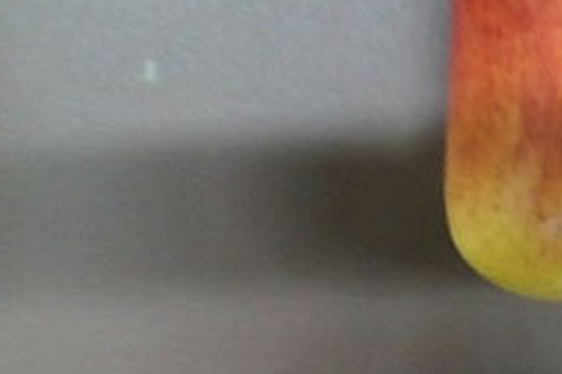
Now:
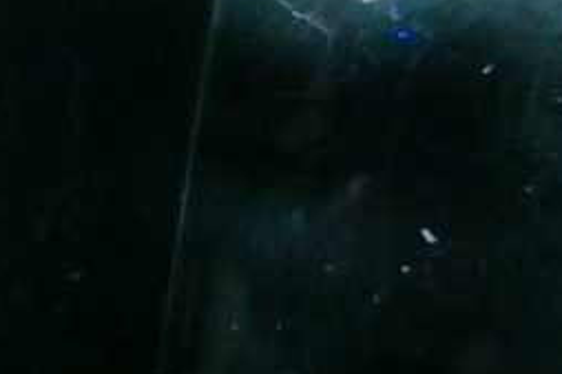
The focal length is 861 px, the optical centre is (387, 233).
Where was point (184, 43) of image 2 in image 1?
out of view
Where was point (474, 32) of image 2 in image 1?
out of view
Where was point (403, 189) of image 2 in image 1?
out of view
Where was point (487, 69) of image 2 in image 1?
out of view
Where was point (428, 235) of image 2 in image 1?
out of view
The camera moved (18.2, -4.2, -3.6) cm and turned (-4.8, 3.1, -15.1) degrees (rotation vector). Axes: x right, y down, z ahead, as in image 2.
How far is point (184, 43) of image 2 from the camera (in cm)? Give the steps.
Match in image 1: out of view, so can't triangulate
Depth: about 16.5 cm
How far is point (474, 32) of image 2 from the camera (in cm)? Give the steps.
Match in image 1: out of view, so can't triangulate
Depth: about 17.9 cm
